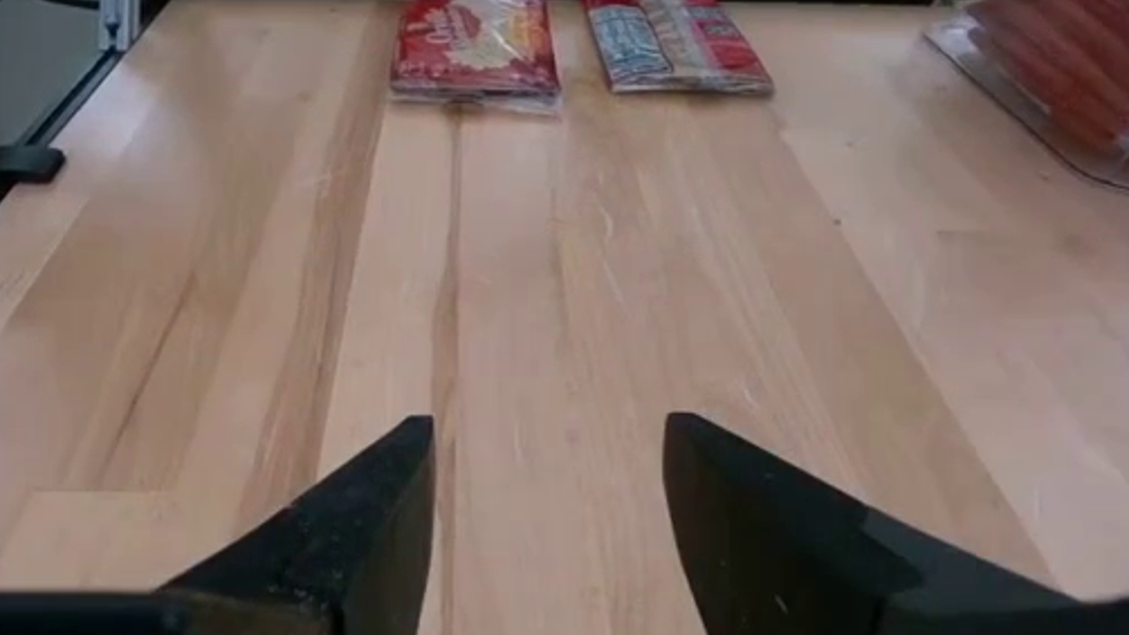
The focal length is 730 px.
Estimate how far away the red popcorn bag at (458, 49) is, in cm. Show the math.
Real size ≈ 10.1 cm
Opposite edges: (396, 49), (553, 49)
Size in pixels = 553 − 396 = 157 px
Depth = focal length × real size / size in pixels = 730 × 10.1 / 157 = 47.0 cm
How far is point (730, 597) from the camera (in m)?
0.084
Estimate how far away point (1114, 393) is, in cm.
27.8
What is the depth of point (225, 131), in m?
0.414
